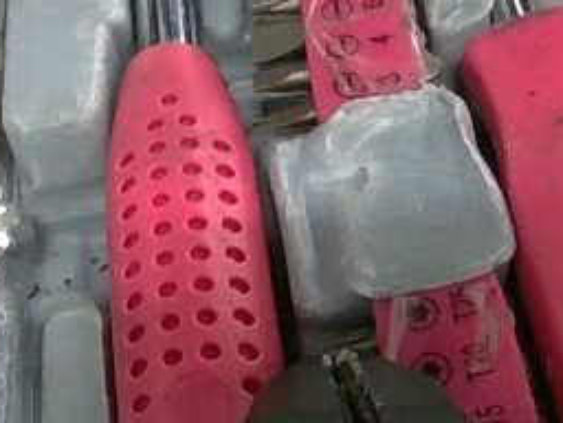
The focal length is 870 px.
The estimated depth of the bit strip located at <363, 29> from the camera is 13.1 cm.
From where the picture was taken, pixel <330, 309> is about 11.0 cm away.
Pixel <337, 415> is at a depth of 7.7 cm.
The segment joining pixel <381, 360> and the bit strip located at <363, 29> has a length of 5.8 cm.
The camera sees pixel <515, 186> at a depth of 11.2 cm.
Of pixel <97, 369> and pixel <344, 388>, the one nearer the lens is pixel <344, 388>.
